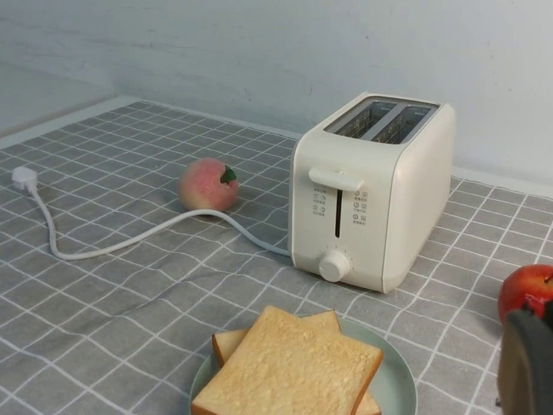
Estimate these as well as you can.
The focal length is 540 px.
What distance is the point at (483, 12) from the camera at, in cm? 76.4 cm.
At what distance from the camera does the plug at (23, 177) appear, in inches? Somewhere near 31.9 in.
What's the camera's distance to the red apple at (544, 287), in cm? That's 47.6 cm.
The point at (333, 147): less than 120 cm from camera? Yes.
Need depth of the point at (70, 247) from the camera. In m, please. Approximately 0.700 m.
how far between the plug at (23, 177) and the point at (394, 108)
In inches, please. The distance is about 20.8 in.
